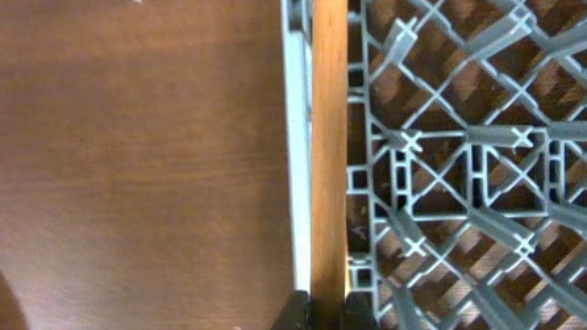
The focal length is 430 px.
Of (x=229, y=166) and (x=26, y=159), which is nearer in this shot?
(x=229, y=166)

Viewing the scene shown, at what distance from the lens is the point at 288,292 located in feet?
1.05

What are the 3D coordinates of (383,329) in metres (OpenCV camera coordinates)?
(0.064, 0.116, 0.300)

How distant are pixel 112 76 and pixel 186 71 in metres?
0.06

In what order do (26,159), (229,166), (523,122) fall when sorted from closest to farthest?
(523,122) < (229,166) < (26,159)

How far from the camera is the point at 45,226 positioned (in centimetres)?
34.2

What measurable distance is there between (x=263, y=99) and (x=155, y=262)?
0.487 ft

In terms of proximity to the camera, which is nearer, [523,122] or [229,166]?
[523,122]

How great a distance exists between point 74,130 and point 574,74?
1.187 feet

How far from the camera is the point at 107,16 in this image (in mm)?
326

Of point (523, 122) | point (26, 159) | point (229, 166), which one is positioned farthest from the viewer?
point (26, 159)

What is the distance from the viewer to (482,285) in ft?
0.92

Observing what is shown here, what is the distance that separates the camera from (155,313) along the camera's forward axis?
334mm

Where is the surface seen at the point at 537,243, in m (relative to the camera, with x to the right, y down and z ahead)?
(0.168, 0.054, 0.284)

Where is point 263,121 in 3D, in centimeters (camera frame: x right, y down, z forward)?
(-2.1, -3.2, 31.5)

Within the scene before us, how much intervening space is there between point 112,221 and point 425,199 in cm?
23.4

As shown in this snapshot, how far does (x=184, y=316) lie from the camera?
0.33 metres

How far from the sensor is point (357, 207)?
11.60 inches

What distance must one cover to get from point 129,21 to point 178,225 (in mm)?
157

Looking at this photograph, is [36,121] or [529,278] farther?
[36,121]

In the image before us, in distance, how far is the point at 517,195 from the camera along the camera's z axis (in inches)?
11.10

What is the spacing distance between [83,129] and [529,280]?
34.5 cm

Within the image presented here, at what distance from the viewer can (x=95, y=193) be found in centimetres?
33.5
